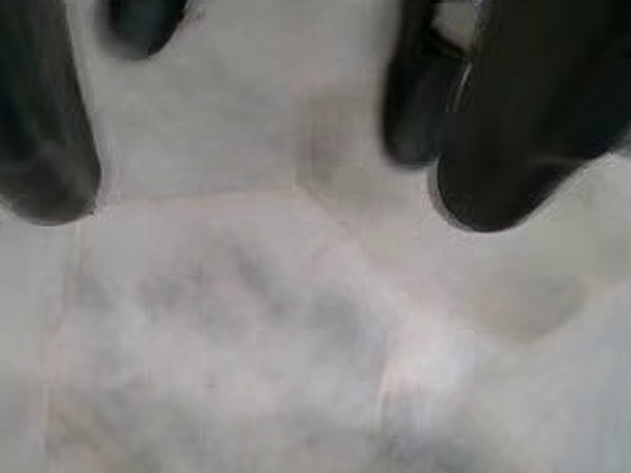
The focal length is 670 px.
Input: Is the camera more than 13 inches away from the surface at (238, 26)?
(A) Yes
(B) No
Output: A
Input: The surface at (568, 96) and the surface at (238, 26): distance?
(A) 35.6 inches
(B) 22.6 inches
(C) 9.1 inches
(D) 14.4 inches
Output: B
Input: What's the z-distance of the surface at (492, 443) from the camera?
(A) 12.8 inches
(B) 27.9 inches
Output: B
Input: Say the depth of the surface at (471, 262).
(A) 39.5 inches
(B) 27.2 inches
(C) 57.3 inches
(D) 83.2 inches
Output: B
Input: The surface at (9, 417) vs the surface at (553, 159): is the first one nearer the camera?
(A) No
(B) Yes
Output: A
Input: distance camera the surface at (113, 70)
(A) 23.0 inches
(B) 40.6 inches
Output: A
